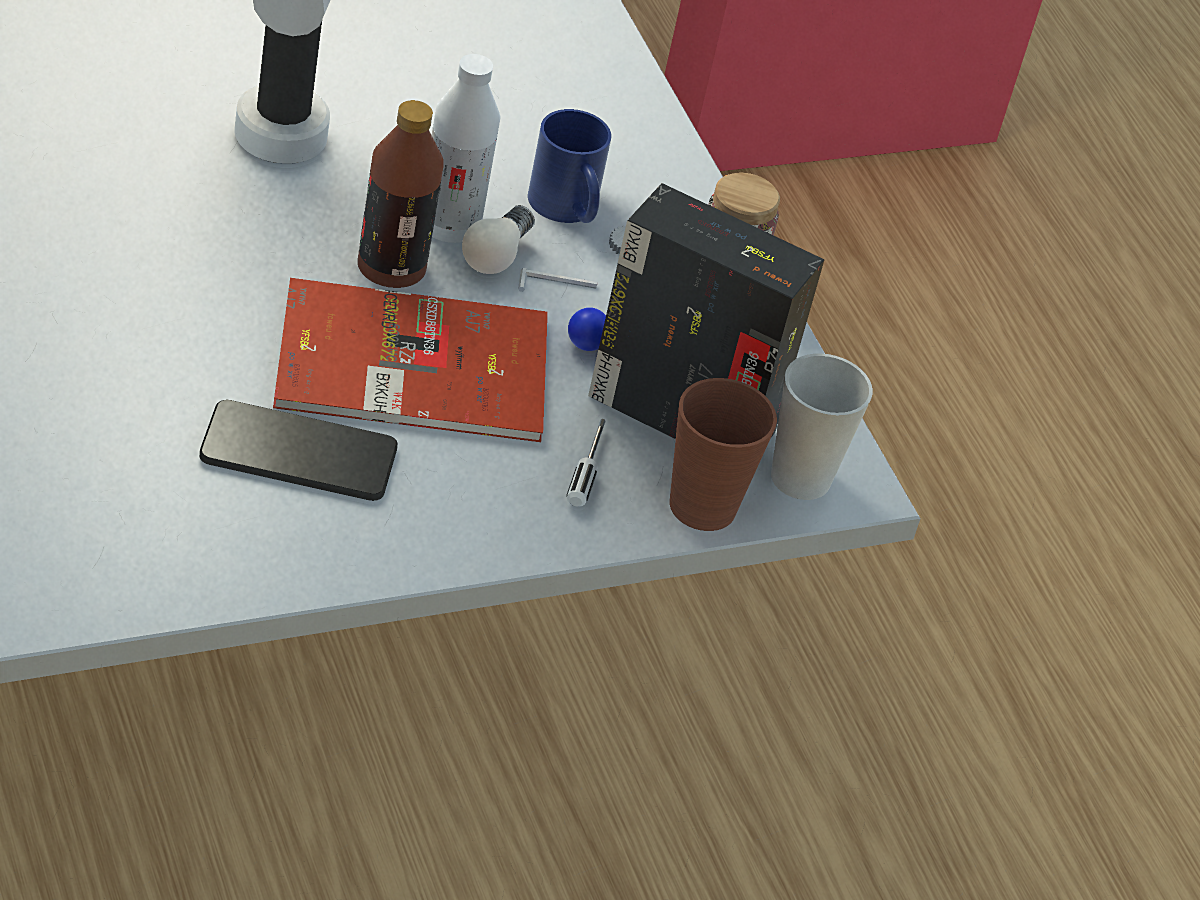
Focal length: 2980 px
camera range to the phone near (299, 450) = 8.2 feet
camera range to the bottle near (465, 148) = 8.7 feet
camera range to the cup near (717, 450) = 8.0 feet
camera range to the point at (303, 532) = 8.0 feet
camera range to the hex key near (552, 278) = 8.9 feet
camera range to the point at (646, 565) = 8.2 feet
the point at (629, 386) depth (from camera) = 8.5 feet
